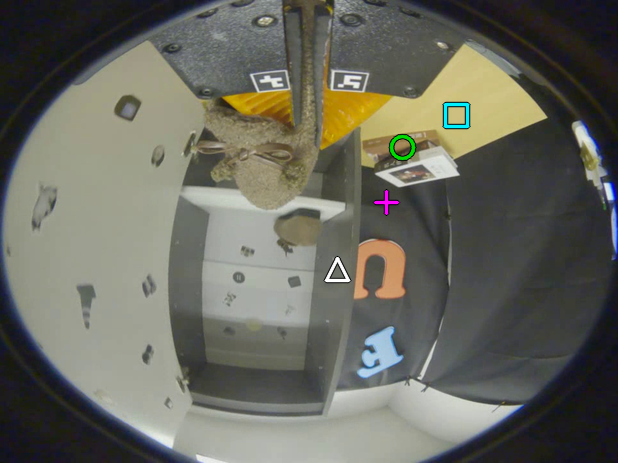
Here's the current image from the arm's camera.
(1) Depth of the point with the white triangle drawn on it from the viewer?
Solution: Close to 45.4 centimetres.
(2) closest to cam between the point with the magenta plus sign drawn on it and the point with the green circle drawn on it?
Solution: Going with the point with the green circle drawn on it.
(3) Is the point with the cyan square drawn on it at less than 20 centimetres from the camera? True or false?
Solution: false
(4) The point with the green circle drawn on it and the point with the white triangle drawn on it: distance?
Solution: Looks like 50.3 centimetres.
